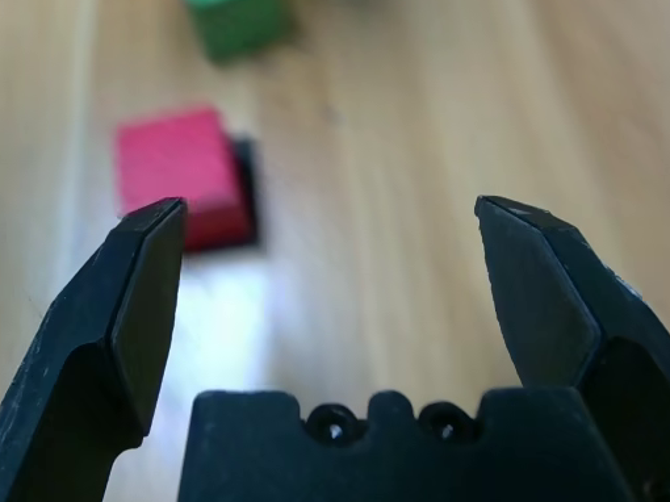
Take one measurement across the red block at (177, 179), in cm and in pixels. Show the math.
Physical span ≈ 5.4 cm
Opposite edges: (163, 116), (193, 249)
Apparent span = sqrt((193 - 163)^2 + (249 - 116)^2) = 136 px
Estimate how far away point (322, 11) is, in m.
0.26
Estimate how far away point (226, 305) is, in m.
0.20
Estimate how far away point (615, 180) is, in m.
0.21
